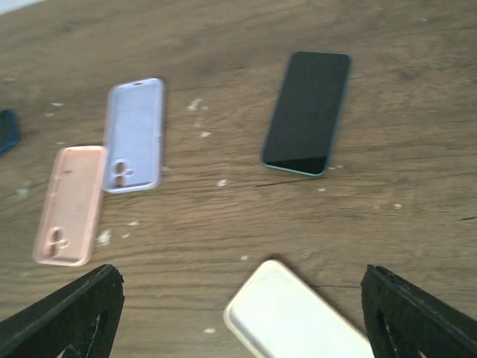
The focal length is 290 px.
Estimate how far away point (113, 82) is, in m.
0.420
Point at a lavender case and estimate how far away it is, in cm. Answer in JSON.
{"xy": [133, 134], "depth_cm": 37.7}
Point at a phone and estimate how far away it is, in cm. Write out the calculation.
Pixel: (303, 126)
Edge pixels: (276, 103), (338, 118)
Apparent size = √((338 - 276)² + (118 - 103)²) = 64 px
True size ≈ 7.0 cm
Distance from the camera = focal length · true size / apparent size = 290 · 7.0 / 64 = 31.7 cm
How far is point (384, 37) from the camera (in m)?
0.321
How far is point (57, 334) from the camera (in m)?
0.065
